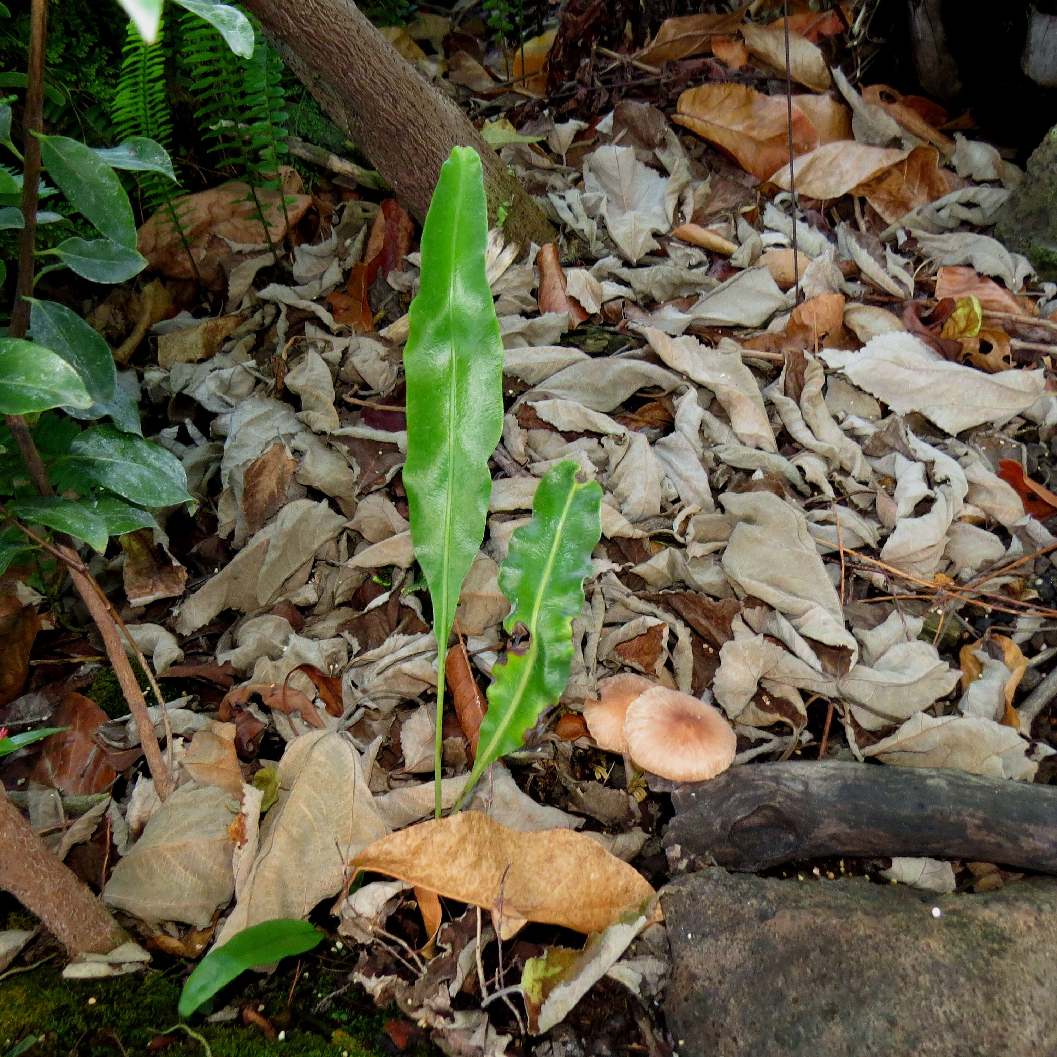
Question: Would the young fern leaf seen at (x=452, y=390) make it through a 1 inch-wide passage? (Y/N)
Answer: N

Question: What is the length of the large tan dried leaf seen at (x=513, y=870) at its widest or tallest, whichever is longer? Use inches. Just the number.
Answer: 5.0

Question: Determine whether the large tan dried leaf seen at (x=513, y=870) or the pale gray dried leaf seen at (x=934, y=383) is closer to the camera.
Answer: large tan dried leaf

Question: How long do you think the pale gray dried leaf seen at (x=934, y=383) is? Use inches. Just the number.
Answer: 5.5

Question: Please tell me how long the young fern leaf seen at (x=452, y=390) is. Use inches. Just the number.
Answer: 11.6

